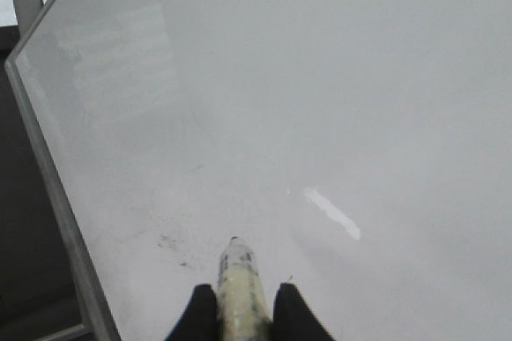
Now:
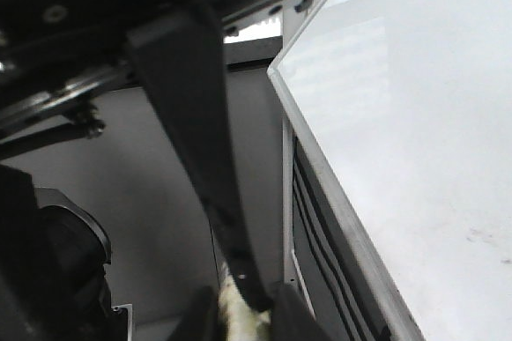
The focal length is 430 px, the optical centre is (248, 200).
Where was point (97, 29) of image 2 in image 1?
moved
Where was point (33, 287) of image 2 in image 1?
moved
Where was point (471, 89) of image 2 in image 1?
[165, 98]
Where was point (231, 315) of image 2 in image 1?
moved
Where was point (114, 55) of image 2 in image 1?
moved
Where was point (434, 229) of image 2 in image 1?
[136, 237]
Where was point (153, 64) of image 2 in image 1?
moved
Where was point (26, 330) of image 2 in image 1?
moved
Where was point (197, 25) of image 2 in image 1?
moved
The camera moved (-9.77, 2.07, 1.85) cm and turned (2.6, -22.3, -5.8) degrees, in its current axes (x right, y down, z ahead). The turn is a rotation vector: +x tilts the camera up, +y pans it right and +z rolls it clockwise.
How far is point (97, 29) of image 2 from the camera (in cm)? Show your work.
Same point in image 1: it moved, so can't triangulate
Depth by eye ≈ 10.0 cm
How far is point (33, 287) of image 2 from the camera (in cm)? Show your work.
Same point in image 1: it moved, so can't triangulate
Depth by eye ≈ 10.4 cm
